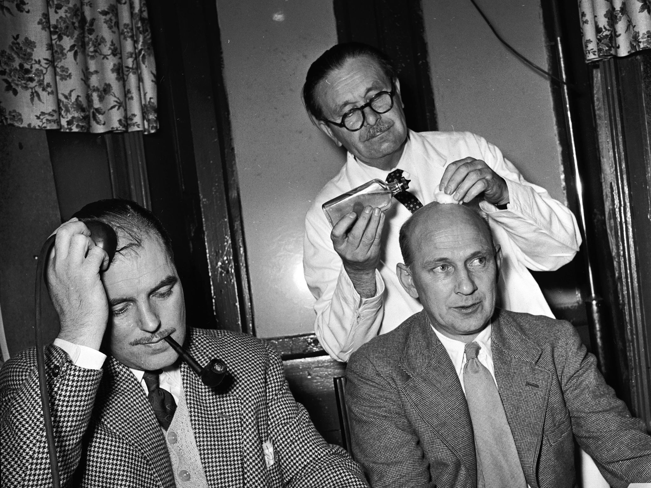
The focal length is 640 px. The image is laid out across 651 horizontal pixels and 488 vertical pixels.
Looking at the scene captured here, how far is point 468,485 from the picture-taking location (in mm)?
1808

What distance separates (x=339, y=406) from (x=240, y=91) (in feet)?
5.92

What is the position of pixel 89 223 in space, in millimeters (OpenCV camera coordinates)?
(-533, -47, 1438)

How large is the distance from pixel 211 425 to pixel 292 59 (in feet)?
7.57

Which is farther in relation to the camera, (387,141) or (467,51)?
(467,51)

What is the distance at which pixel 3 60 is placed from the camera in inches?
105

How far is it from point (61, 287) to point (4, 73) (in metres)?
1.73

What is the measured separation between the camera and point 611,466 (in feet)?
5.80

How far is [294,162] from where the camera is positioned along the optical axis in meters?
3.43

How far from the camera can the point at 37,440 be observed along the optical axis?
4.17 ft

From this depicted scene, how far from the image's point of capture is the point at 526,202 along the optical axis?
2.13 metres

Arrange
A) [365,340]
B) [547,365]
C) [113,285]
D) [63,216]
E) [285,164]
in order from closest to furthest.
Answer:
[113,285] < [547,365] < [365,340] < [63,216] < [285,164]

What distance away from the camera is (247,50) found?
3.41m

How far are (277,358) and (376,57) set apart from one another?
1.24m

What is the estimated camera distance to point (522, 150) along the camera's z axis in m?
3.43

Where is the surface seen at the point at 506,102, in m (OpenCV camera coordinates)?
(0.97, -0.76, 3.43)

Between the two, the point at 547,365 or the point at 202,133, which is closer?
the point at 547,365

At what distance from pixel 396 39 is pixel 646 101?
1.32 meters

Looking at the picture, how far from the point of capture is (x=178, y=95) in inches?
132

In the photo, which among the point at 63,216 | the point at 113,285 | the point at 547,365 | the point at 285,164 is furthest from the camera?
the point at 285,164

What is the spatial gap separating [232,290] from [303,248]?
62cm

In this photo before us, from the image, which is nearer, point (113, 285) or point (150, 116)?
point (113, 285)

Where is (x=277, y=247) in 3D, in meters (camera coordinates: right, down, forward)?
(-0.26, 0.02, 3.43)
